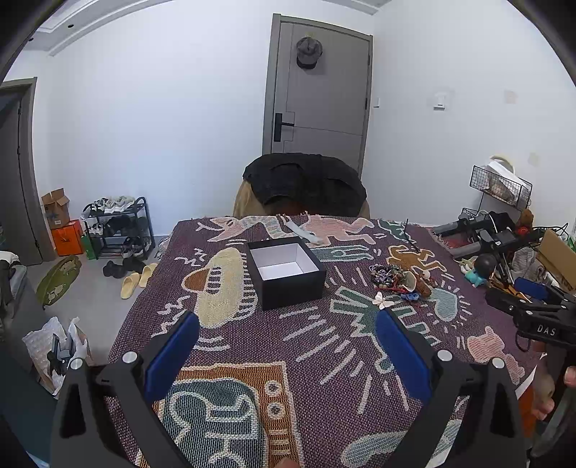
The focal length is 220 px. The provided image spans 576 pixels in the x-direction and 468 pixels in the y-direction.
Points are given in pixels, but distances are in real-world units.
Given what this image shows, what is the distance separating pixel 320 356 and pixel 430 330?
201 millimetres

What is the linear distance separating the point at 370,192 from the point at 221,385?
72.65 inches

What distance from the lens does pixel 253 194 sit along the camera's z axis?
2.417 ft

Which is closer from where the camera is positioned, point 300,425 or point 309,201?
point 300,425

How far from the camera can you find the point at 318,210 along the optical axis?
81.8 centimetres

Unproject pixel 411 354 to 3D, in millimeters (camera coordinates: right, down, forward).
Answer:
(50, 44, 72)

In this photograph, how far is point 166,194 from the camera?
166.4cm

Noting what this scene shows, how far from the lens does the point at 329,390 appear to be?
22.2cm

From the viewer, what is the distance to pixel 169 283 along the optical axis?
362 millimetres

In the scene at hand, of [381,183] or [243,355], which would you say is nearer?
[243,355]

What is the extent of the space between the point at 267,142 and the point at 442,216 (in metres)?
1.370

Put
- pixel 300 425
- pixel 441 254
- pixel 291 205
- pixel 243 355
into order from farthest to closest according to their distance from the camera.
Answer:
pixel 291 205 → pixel 441 254 → pixel 243 355 → pixel 300 425

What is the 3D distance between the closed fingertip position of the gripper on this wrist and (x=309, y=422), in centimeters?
16.9

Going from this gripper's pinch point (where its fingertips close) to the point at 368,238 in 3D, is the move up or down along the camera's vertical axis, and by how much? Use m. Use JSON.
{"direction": "up", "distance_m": 0.057}

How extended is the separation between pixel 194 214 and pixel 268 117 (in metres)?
1.033

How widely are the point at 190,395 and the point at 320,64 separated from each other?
204.0cm

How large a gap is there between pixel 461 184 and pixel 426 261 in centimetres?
72.1

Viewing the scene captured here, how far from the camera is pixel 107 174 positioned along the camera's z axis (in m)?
1.408

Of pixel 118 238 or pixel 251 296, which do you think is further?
pixel 118 238

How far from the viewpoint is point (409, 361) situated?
7.2 centimetres

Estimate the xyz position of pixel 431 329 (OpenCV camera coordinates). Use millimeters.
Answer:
(246, 142, 302)

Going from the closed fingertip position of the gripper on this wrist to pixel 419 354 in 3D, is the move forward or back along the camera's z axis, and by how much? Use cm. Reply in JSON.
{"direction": "back", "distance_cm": 6.2}

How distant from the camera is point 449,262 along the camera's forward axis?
0.496 m

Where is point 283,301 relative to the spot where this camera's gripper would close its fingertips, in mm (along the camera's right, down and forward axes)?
(-7, 51, 209)

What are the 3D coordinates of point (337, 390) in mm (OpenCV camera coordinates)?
(60, 174, 222)

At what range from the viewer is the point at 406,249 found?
1.789 feet

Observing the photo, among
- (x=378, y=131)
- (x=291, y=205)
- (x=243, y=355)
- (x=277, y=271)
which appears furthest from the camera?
(x=378, y=131)
